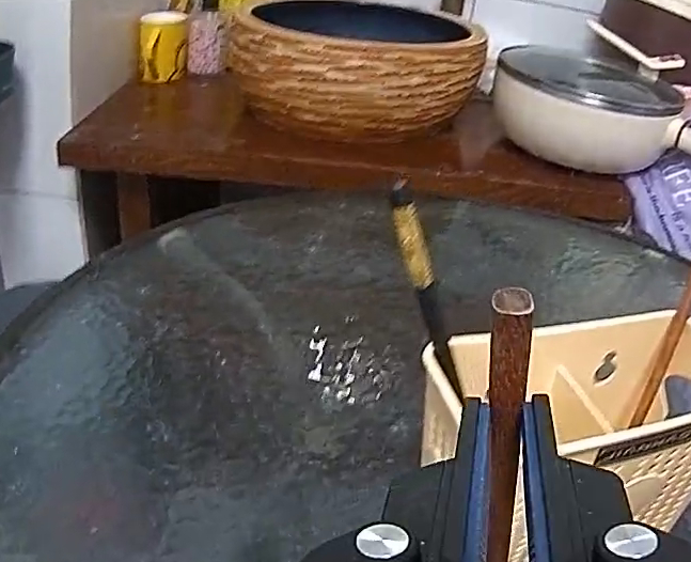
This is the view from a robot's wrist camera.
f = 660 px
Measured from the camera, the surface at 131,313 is 53.6 centimetres away.
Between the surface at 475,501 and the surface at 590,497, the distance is 1.7 centimetres.
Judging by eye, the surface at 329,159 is 83.4 centimetres from the camera.
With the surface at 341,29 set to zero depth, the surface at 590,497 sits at -99.5 centimetres.
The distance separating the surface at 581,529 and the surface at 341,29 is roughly 110.5 centimetres.
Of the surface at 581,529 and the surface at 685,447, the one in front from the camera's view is the surface at 581,529.
